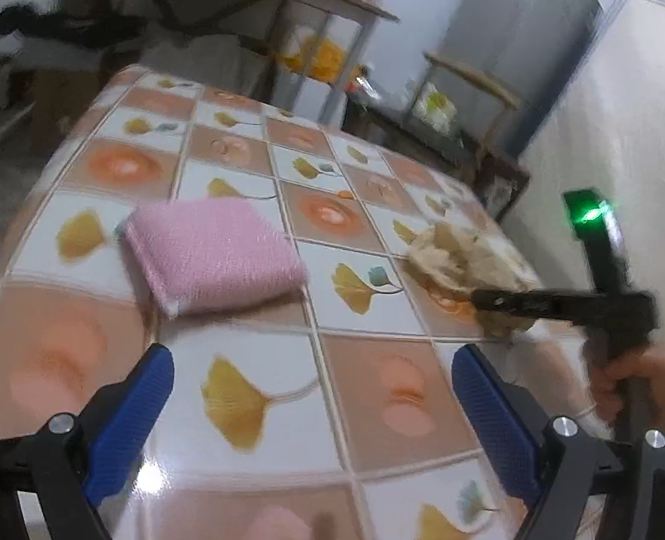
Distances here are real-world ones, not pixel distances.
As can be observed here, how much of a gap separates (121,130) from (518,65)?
6.386 ft

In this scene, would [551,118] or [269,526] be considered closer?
[269,526]

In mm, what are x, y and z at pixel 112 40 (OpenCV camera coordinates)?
(-698, -734, 852)

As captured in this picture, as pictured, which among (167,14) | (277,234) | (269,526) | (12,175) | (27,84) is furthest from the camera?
(167,14)

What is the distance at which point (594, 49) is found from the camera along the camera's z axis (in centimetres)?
134.9

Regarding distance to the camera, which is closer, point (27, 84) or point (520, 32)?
point (27, 84)

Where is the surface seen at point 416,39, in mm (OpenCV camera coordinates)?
(528, -1368, 1855)

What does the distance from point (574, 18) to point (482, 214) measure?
1872 mm

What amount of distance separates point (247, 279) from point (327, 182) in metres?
0.246

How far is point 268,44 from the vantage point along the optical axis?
144.0cm

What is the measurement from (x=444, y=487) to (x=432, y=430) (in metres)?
0.042

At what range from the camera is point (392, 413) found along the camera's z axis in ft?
0.726

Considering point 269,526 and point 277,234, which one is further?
point 277,234

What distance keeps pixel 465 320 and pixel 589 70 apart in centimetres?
198.5

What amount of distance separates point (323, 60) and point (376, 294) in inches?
71.66

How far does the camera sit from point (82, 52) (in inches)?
30.57

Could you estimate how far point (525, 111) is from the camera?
5.661 ft

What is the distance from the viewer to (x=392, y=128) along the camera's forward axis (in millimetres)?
1217

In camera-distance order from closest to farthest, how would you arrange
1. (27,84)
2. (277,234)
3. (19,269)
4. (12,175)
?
1. (19,269)
2. (277,234)
3. (12,175)
4. (27,84)

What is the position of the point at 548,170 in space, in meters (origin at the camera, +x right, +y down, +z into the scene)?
(1.148, -0.507, 1.651)

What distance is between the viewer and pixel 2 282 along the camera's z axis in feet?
0.505

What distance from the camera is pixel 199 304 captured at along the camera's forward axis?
19.7 cm

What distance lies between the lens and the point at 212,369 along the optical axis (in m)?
0.191
